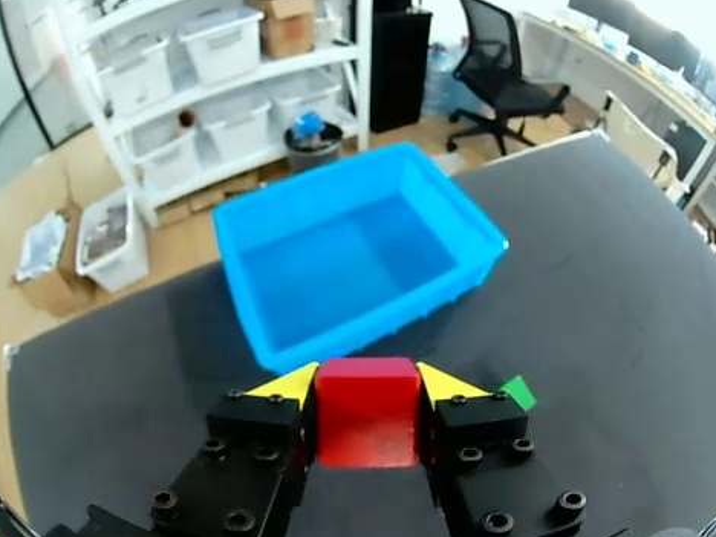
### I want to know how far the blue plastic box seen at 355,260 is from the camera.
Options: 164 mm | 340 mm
340 mm

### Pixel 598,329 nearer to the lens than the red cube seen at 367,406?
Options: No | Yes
No

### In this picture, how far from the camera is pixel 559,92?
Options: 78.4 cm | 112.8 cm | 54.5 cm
112.8 cm

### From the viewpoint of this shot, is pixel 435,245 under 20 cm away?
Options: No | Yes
No

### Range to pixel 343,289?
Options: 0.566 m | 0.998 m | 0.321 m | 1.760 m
0.321 m

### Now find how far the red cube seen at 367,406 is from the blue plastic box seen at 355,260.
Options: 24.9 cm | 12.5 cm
24.9 cm

